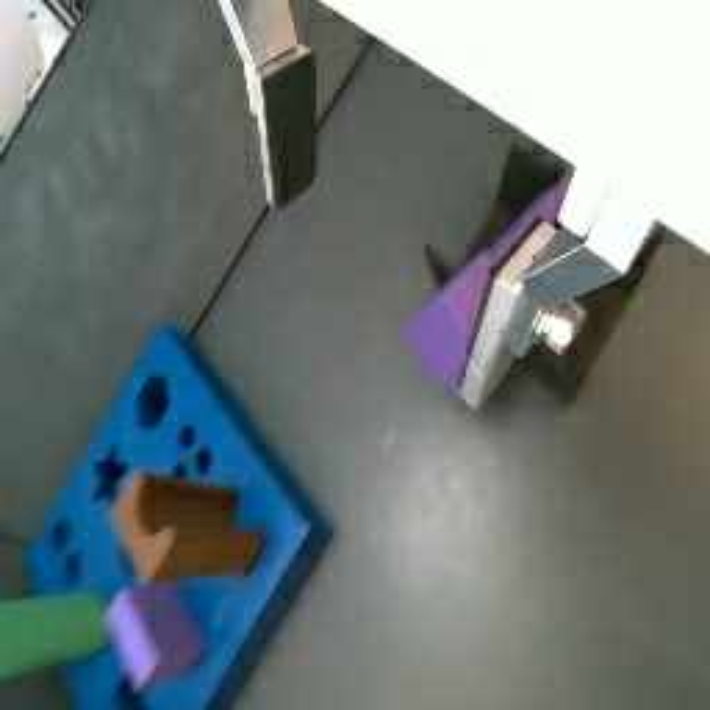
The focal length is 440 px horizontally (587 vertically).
the blue board @ (126, 445) depth (meters):
0.417
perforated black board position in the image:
not in the image
